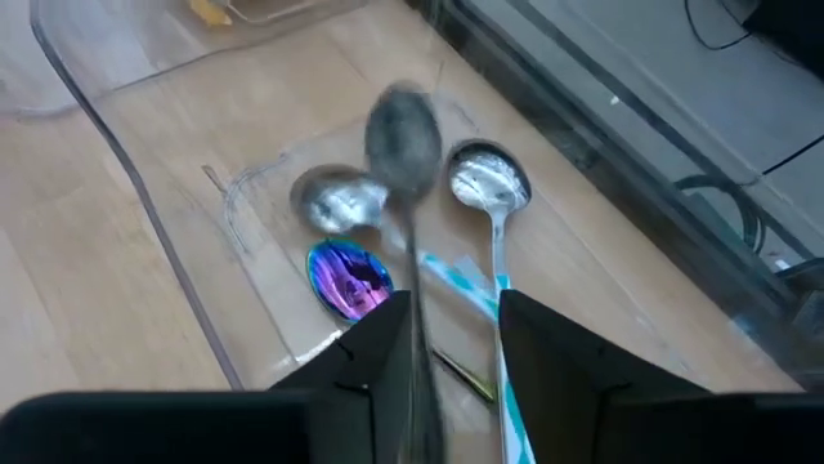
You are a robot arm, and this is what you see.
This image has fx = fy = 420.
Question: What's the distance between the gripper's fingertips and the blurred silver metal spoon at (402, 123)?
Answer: 13.6 centimetres away.

